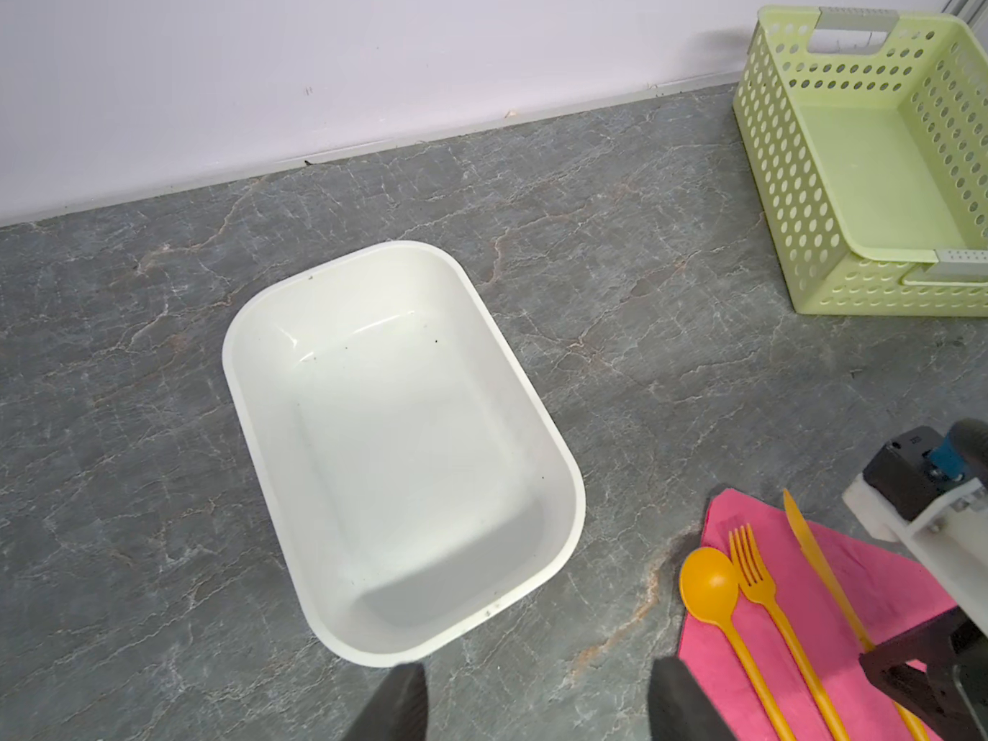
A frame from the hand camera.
the white tub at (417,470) offset from the jaw tips along pointing direction: 23.1 cm
end effector tip to the pink paper napkin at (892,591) distance: 34.7 cm
the white tub left/right from fingers: left by 7.6 cm
